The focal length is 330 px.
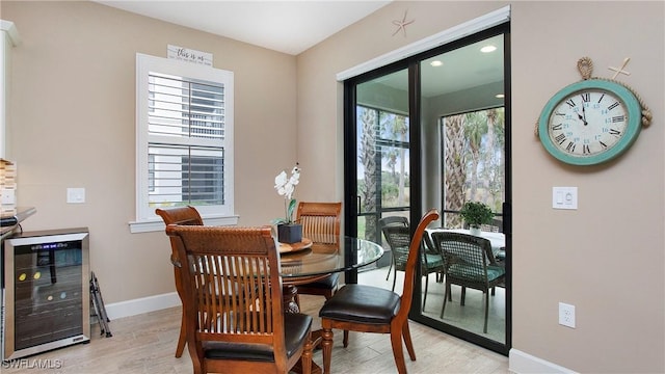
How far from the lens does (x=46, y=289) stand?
8.13ft

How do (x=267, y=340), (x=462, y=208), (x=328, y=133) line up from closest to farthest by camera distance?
1. (x=267, y=340)
2. (x=462, y=208)
3. (x=328, y=133)

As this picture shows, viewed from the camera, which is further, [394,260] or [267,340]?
[394,260]

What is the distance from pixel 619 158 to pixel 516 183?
535 millimetres

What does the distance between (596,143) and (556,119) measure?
9.7 inches

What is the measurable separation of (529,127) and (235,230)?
6.14 feet

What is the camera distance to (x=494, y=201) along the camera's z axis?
2451 millimetres

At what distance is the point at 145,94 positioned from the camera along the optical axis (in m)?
3.20

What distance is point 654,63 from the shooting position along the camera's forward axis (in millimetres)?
1629

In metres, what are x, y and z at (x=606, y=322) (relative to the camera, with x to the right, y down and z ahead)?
(1.47, 0.73, 1.79)

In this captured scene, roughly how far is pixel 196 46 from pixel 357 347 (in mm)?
3268

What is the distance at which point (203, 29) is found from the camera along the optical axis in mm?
3496

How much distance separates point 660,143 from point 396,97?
1.94m

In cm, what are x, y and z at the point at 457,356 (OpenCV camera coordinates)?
(87, 118, 233)

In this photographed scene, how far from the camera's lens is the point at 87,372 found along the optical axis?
7.07 ft

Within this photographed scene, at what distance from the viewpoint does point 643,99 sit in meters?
1.66

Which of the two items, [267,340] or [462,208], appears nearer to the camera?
[267,340]

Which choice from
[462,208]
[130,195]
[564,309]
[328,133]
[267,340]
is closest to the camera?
[267,340]

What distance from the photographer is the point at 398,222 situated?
317cm

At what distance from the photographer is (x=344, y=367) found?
7.21ft

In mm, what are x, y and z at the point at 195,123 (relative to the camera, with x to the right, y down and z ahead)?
(-1426, -667, 3492)

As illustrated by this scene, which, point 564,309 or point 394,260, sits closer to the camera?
point 564,309

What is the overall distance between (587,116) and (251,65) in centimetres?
327
